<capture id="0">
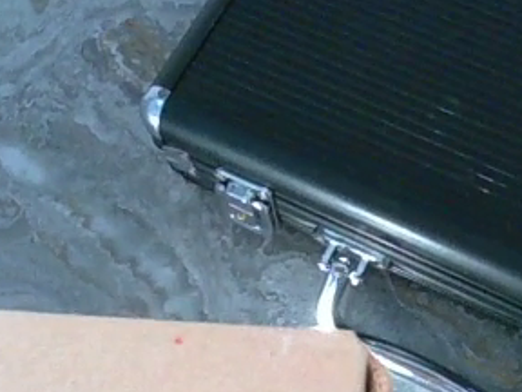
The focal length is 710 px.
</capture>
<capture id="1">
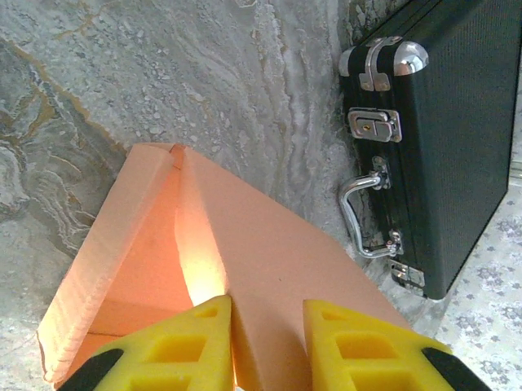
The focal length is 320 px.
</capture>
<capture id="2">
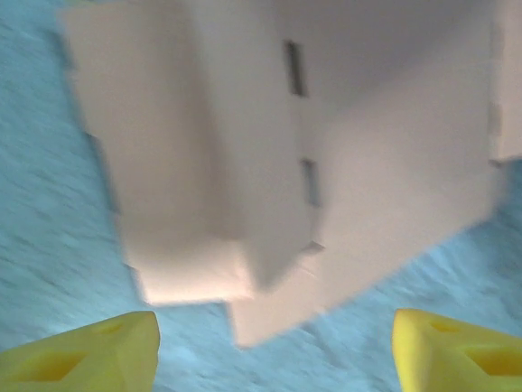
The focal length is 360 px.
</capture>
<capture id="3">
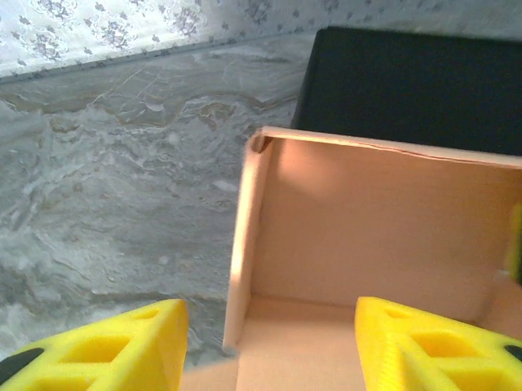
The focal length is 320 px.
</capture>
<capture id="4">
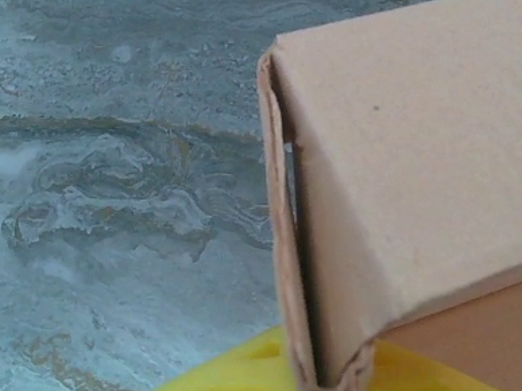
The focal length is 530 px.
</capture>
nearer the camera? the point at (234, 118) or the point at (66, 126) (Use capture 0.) Going with the point at (234, 118).
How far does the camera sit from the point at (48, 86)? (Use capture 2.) That's 10.5 cm.
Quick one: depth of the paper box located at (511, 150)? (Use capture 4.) Around 6.3 cm.
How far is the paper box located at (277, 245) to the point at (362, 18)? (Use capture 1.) It's about 20.7 cm.
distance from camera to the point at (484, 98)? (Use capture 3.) 33.7 cm.
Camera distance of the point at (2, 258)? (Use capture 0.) Estimated at 34.8 cm.
